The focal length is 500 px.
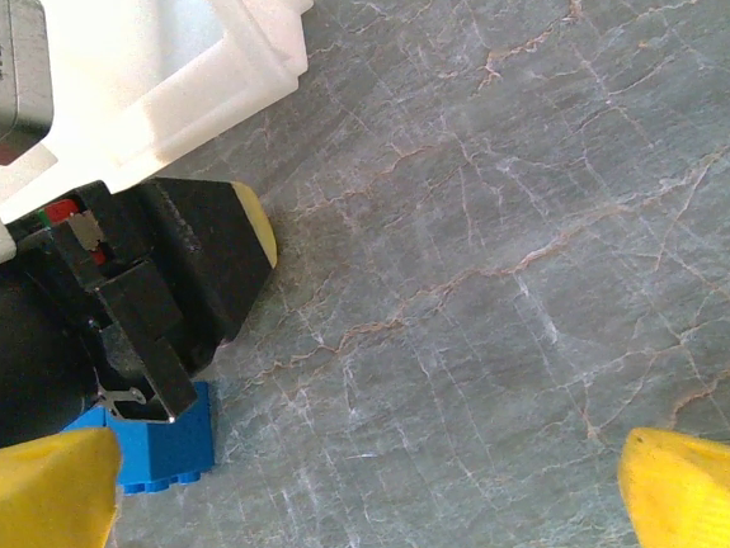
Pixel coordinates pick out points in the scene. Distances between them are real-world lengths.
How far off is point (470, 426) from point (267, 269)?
0.092m

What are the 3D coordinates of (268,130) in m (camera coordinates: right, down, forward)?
(-0.045, -0.067, 0.230)

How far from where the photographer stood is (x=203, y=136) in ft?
0.692

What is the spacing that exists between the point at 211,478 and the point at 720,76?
23.9cm

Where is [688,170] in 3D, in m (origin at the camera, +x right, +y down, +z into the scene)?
(0.088, -0.028, 0.132)

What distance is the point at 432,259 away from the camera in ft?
0.570

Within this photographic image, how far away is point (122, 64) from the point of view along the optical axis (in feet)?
0.847

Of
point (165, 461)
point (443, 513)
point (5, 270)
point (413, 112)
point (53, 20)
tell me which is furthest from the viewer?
point (53, 20)

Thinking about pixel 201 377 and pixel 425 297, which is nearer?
pixel 425 297

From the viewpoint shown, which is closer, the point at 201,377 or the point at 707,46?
the point at 707,46

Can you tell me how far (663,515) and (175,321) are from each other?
0.391ft

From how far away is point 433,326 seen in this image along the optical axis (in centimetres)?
17.1

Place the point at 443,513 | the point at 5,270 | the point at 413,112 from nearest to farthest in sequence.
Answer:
the point at 5,270
the point at 443,513
the point at 413,112

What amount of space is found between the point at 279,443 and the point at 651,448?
15.1 cm

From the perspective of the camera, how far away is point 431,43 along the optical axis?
18.4cm

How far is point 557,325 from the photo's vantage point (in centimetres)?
14.7

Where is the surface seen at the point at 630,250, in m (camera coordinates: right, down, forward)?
(0.075, -0.007, 0.138)

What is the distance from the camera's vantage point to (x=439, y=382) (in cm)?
16.7

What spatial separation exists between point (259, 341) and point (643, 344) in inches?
5.82

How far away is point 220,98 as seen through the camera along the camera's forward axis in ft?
0.643

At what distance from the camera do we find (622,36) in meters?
0.146

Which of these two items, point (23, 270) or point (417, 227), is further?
point (417, 227)
